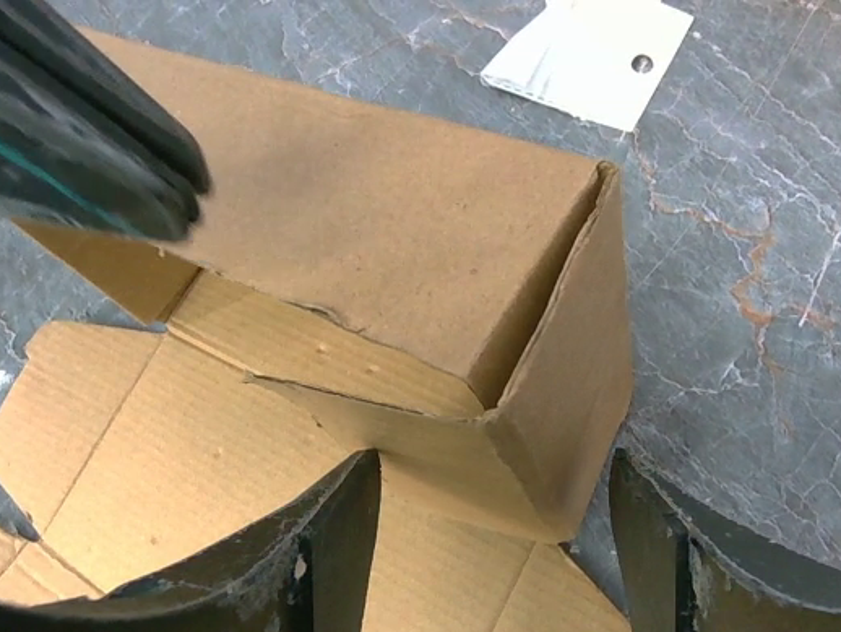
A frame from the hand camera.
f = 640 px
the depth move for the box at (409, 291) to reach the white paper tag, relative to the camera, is farther
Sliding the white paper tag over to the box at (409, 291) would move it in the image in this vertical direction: down.
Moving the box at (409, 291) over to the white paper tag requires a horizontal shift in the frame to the right.
